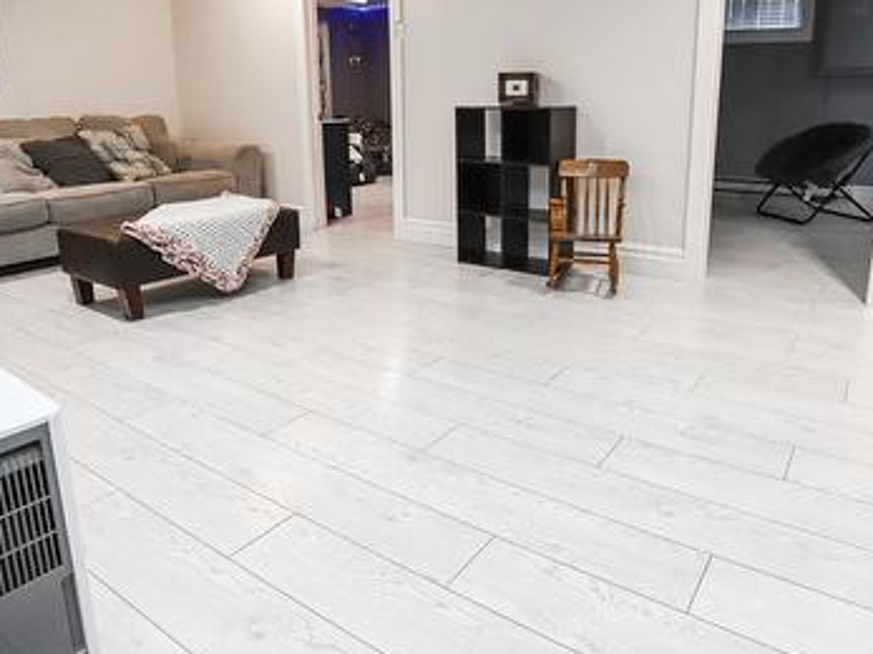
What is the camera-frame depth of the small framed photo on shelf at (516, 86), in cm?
385.0
